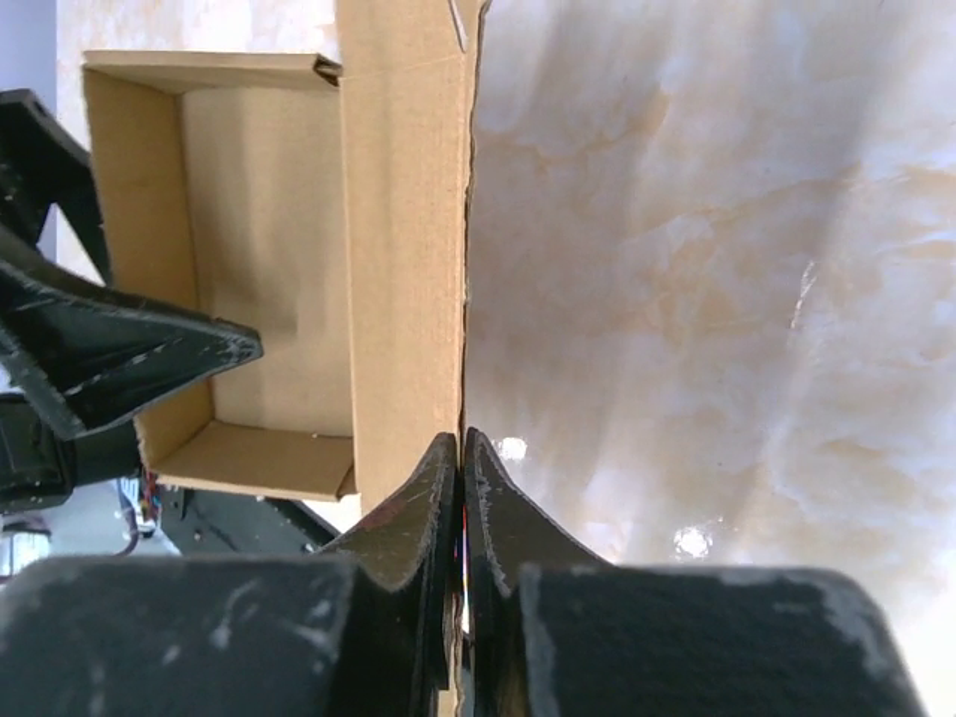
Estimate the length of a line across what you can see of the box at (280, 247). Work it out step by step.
True span ≈ 18.5 cm
Endpoints: (280, 56), (280, 496)
Span in the image = 496 - 56 = 440 px
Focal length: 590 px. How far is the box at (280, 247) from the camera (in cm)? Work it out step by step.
Depth = focal length * true span / span in the image = 590 * 18.5 / 440 = 24.8 cm
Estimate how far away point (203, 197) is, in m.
0.265
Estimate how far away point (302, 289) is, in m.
0.273
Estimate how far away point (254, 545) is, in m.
0.452
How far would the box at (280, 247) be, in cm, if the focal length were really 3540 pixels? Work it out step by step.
Depth = focal length * true span / span in the image = 3540 * 18.5 / 440 = 148.8 cm
